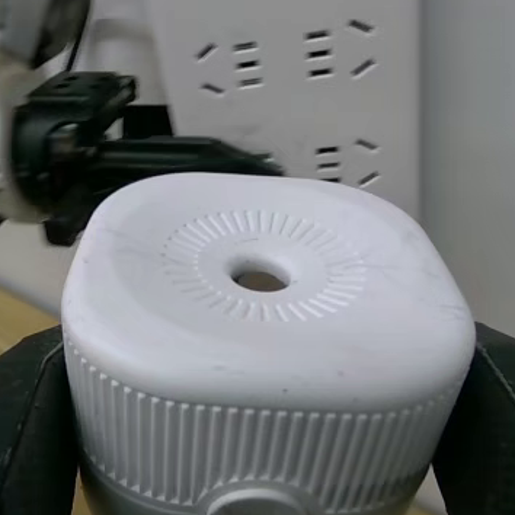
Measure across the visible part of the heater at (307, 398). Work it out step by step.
Real size ≈ 5.0 cm
Endpoints: (72, 398), (457, 398)
Apparent size = 457 - 72 = 385 px
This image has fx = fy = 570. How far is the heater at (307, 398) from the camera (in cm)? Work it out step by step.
Depth = focal length * real size / apparent size = 570 * 5.0 / 385 = 7.4 cm
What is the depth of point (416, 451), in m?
0.071
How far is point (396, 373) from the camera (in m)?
0.066
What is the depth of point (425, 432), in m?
0.071
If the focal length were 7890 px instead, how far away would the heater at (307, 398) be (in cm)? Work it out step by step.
Depth = focal length * real size / apparent size = 7890 * 5.0 / 385 = 102.5 cm
